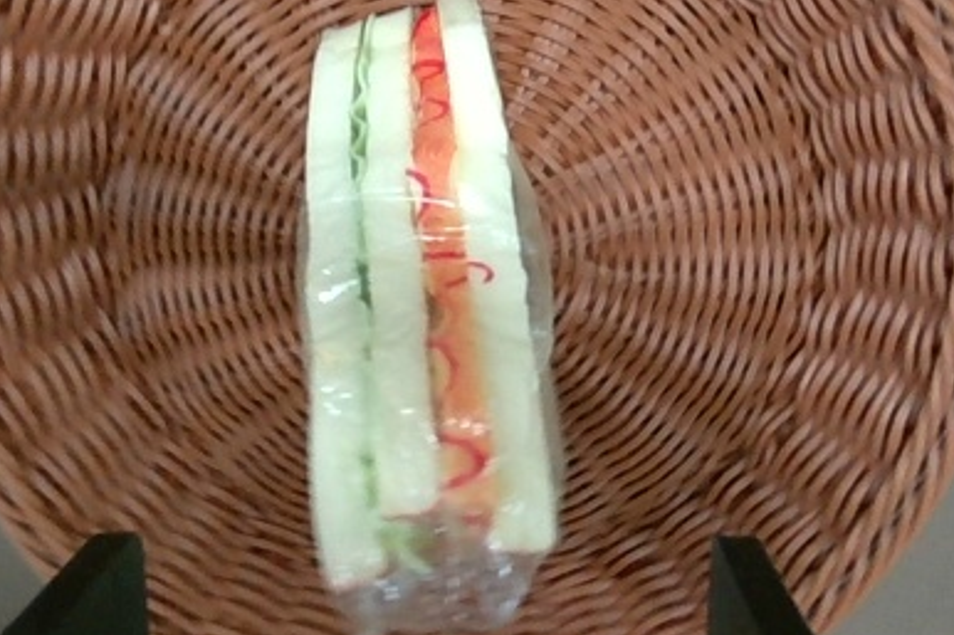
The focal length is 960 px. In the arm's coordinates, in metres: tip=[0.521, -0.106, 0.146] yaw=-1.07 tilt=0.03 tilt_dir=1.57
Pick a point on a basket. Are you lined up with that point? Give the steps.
Basket: pixel (750, 85)
Spot straight below the gripper: (446, 495)
Gap right in the picture: about 0.081 m
Gap up in the picture: about 0.080 m
Picture right, in the arm's axes = (cos(yaw), sin(yaw)) = (cos(-1.07), sin(-1.07)) = (0.480, -0.877)
Picture up, in the arm's axes = (-sin(yaw), cos(yaw)) = (0.877, 0.480)
Move = gap right * picture right + gap up * picture up = 0.081 * (0.480, -0.877) + 0.080 * (0.877, 0.480) = (0.109, -0.033) m
New position = tip + move = (0.521, -0.106) + (0.109, -0.033) = (0.630, -0.139) m
Distance to move = sqrt(0.109^2 + (-0.033)^2) = 0.114 m
Lined up (within 0.02 m)? 0.114 >= 0.02, so no
